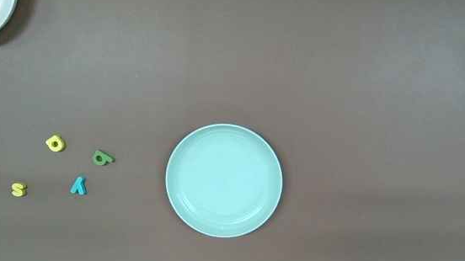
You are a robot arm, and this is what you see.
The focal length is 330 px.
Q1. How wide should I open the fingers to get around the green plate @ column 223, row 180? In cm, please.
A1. 19.9

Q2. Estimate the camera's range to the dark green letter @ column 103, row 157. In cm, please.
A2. 56.7

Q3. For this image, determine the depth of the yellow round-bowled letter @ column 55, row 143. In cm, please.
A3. 56.6

